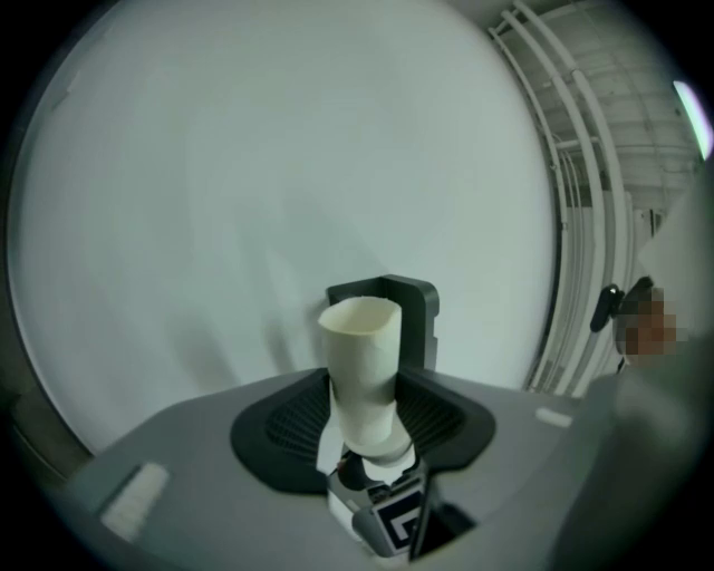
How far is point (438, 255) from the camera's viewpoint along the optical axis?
250mm

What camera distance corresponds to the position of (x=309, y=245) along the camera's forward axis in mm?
191

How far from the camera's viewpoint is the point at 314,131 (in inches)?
6.50

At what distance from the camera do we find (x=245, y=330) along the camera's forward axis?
0.592 ft

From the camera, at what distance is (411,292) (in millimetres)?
173

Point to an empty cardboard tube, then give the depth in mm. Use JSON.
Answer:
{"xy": [362, 368], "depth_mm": 76}

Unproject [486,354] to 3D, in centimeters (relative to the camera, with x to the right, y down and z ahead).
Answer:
(33.2, 17.8, 35.4)

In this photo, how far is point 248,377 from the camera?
0.615 feet

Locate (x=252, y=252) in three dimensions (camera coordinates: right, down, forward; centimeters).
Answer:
(-12.0, -3.7, 17.2)

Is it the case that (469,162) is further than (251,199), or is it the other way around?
(469,162)

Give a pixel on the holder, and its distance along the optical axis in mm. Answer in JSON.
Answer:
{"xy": [417, 311], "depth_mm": 169}

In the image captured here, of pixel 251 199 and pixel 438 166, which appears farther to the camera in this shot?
pixel 438 166

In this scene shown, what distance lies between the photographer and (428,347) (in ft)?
0.56

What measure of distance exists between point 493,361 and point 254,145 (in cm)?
68.0

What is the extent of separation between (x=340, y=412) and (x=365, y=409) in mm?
20

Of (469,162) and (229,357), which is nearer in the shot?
(229,357)

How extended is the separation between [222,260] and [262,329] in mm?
95

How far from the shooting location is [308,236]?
18.9 centimetres

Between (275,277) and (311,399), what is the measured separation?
0.491ft
